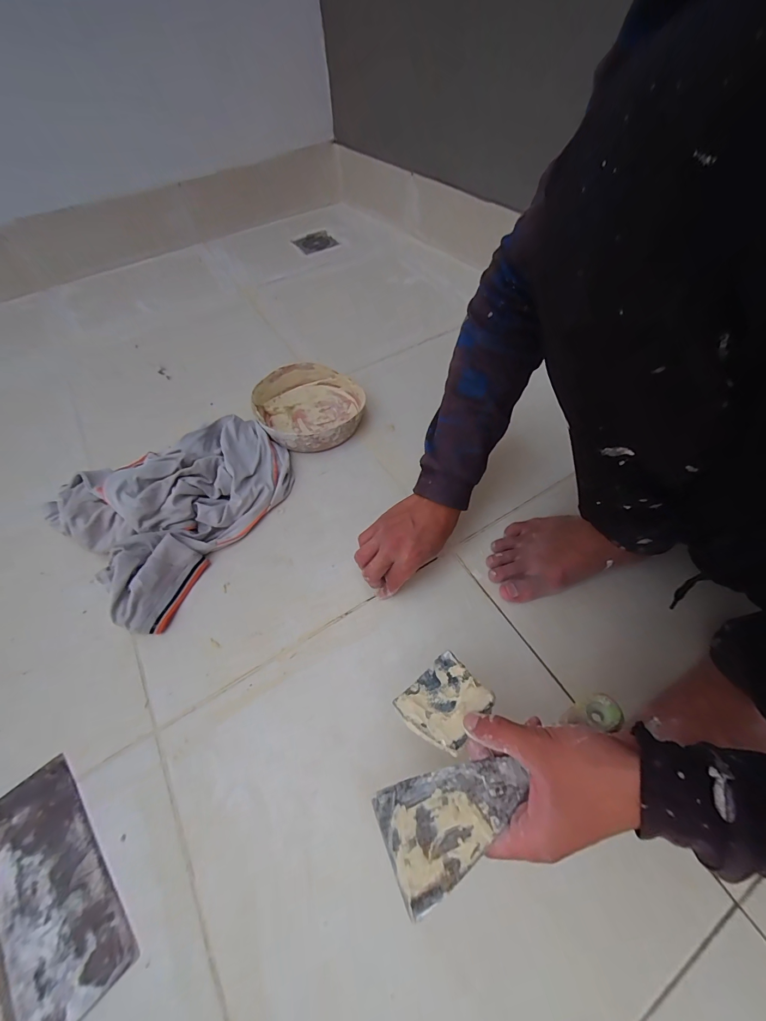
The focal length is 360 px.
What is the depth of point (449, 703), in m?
0.305
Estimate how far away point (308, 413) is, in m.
0.595
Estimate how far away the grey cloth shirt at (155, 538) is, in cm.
51.2
